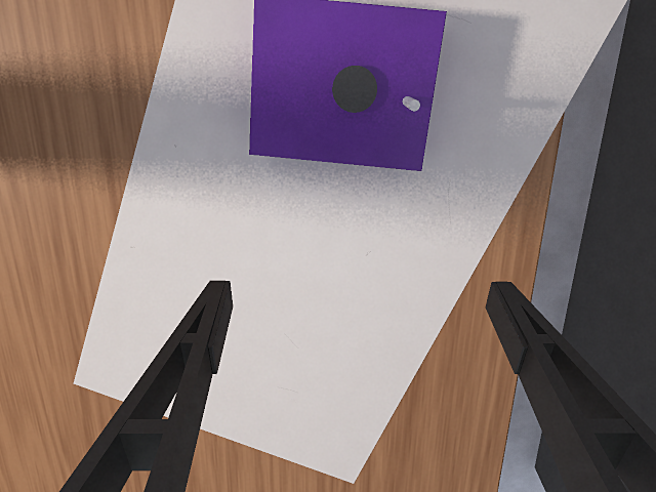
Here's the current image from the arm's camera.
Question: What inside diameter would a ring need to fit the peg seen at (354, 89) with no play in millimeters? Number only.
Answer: 29

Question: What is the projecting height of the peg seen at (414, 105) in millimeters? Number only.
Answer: 40

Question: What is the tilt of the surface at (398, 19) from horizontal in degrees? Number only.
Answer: 0

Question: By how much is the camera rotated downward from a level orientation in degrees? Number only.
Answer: 70

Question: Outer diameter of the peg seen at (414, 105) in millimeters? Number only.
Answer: 6

